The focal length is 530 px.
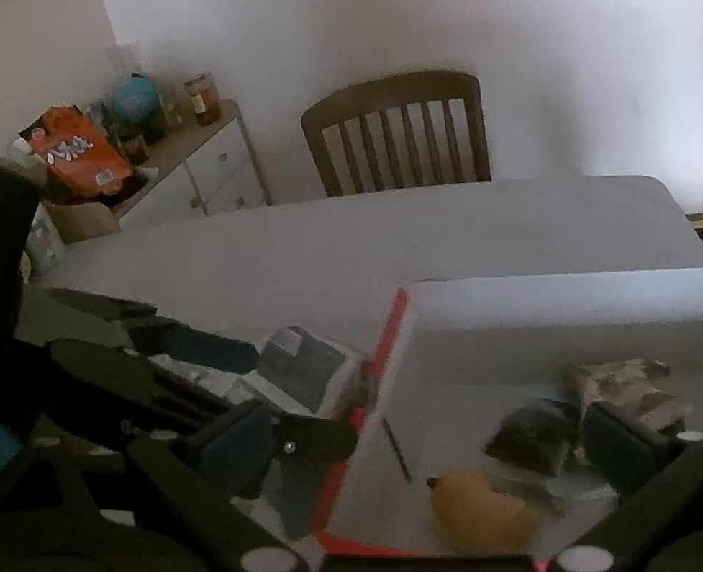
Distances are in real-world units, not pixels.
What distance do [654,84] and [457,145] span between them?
50.6cm

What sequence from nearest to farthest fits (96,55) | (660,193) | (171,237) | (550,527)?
(550,527)
(660,193)
(171,237)
(96,55)

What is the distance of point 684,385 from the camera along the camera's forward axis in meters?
0.341

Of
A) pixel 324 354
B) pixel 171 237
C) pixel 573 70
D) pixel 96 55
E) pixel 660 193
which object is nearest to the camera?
pixel 324 354

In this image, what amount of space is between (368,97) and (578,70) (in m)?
0.498

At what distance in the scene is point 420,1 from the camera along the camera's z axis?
109.6cm

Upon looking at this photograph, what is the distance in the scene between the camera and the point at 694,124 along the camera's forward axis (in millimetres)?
1075

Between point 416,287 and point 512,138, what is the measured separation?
100.2 cm

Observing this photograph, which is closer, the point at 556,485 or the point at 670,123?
the point at 556,485

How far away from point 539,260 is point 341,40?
90.5 cm

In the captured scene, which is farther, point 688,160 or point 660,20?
point 688,160

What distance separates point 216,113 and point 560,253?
1106mm

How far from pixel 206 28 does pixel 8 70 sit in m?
0.530

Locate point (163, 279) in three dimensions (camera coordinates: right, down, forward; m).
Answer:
(-0.271, -0.010, 0.743)

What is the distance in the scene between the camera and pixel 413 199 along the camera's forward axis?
2.343 feet

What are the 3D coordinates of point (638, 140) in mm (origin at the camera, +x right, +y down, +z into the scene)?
(691, -360, 1149)

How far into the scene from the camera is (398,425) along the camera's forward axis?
1.128 feet

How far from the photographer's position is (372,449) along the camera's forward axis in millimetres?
302

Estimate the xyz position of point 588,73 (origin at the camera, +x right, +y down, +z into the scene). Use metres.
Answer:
(0.533, -0.496, 1.087)

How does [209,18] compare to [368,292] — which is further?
[209,18]

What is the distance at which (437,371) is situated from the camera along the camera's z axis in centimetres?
41.2

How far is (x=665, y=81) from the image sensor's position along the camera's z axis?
3.398 ft

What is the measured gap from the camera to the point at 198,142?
1.259 meters
